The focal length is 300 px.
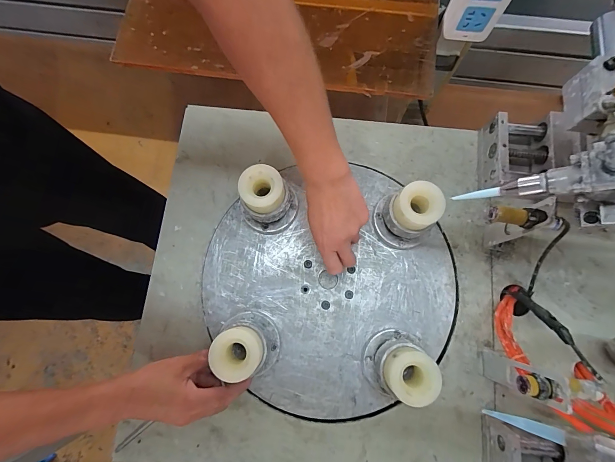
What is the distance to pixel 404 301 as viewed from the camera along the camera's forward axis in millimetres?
413

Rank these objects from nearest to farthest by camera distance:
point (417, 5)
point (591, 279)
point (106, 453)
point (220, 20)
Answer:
point (220, 20) → point (591, 279) → point (417, 5) → point (106, 453)

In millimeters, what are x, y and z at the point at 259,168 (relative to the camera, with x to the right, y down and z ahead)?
(-57, -74, 359)

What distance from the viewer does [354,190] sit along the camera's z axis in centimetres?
34.2

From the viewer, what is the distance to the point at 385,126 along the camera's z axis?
1.543 ft

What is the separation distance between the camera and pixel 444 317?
0.407 metres

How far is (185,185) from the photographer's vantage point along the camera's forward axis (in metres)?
0.453

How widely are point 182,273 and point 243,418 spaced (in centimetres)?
20.5

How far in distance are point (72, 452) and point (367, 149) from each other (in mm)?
1435

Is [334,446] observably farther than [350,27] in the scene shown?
No

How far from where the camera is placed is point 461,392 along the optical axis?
387 millimetres

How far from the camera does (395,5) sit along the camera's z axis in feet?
1.484

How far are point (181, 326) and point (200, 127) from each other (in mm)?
298

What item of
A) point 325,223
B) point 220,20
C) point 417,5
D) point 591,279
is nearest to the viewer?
point 220,20

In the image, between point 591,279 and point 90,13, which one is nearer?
point 591,279

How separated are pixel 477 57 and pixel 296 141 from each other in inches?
16.61

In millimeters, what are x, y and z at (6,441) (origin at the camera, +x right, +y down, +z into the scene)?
(-267, 187, 268)

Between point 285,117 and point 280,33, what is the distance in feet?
0.221

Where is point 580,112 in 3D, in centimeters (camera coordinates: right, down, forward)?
(24.4, -10.6, 27.1)

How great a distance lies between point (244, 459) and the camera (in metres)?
0.372

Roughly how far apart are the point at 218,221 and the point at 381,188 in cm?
24.5

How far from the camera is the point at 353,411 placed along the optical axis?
385 millimetres

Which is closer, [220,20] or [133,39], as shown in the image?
[220,20]
